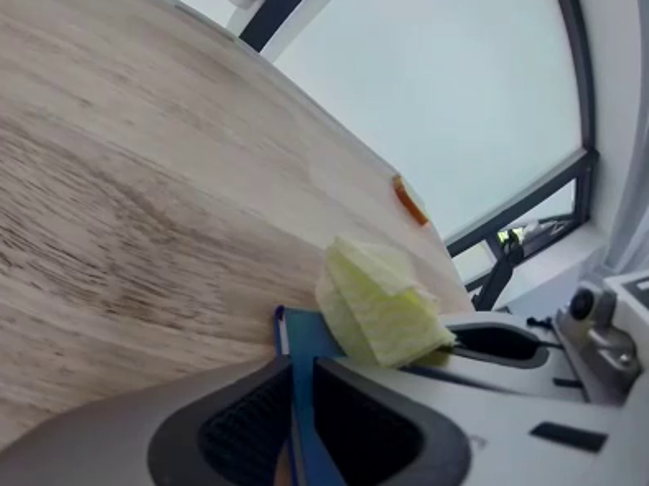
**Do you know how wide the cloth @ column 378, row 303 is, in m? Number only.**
0.050

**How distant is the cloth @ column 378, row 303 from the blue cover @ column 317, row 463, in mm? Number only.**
86

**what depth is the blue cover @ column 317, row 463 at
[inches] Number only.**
3.8

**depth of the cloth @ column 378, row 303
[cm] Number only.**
11.0

